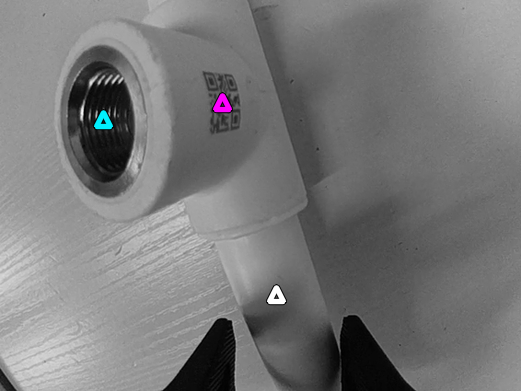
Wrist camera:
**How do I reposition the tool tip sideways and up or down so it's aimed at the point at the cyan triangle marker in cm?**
Slide 3.7cm left and 7.3cm up.

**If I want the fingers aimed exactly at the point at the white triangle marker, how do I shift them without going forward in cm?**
0.5cm left and 2.1cm up to line up with the point at the white triangle marker.

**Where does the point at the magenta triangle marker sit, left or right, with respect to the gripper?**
Looks like left.

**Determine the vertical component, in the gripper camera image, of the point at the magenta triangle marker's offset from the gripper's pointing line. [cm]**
7.3cm up relative to the gripper axis.

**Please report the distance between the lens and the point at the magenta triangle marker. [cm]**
About 5.8cm from the camera.

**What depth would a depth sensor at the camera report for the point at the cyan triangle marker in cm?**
Maybe 5.3cm.

